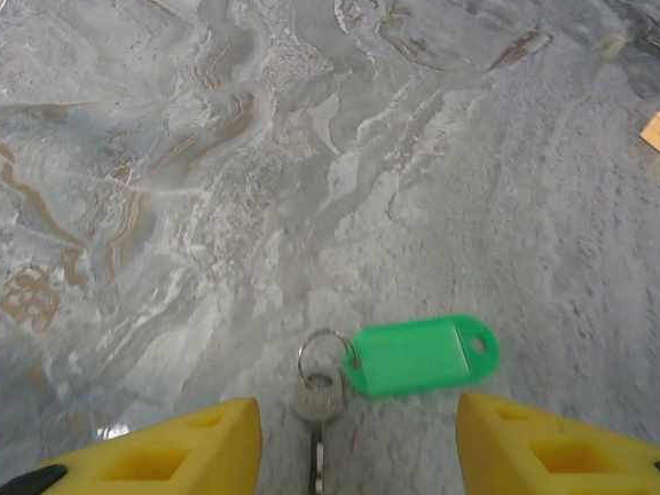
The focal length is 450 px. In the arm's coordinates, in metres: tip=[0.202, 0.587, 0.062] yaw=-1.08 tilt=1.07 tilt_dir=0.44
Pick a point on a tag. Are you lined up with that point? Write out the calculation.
Tag: pixel (431, 353)
Spot straight below the gripper: (348, 453)
Error right in the image ~ 0.025 m
Error up in the image ~ 0.028 m
Image right, in the arm's axes = (cos(yaw), sin(yaw)) = (cos(-1.08), sin(-1.08)) = (0.471, -0.882)
Image up, in the arm's axes = (-sin(yaw), cos(yaw)) = (0.882, 0.471)
Move = error right * image right + error up * image up = 0.025 * (0.471, -0.882) + 0.028 * (0.882, 0.471) = (0.036, -0.009) m
Target = tip + move = (0.202, 0.587) + (0.036, -0.009) = (0.238, 0.578) m
Length of the move = sqrt(0.036**2 + (-0.009)**2) = 0.037 m
Lined up (within 0.02 m)? 0.037 >= 0.02, so no
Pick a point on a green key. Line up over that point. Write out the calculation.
Green key: pixel (387, 362)
Spot straight below the gripper: (348, 453)
Error right in the image ~ 0.012 m
Error up in the image ~ 0.024 m
Image right, in the arm's axes = (cos(yaw), sin(yaw)) = (cos(-1.08), sin(-1.08)) = (0.471, -0.882)
Image up, in the arm's axes = (-sin(yaw), cos(yaw)) = (0.882, 0.471)
Move = error right * image right + error up * image up = 0.012 * (0.471, -0.882) + 0.024 * (0.882, 0.471) = (0.027, 0.001) m
Target = tip + move = (0.202, 0.587) + (0.027, 0.001) = (0.229, 0.588) m
Length of the move = sqrt(0.027**2 + 0.001**2) = 0.027 m
Lined up already (within 0.02 m)? 0.027 >= 0.02, so no
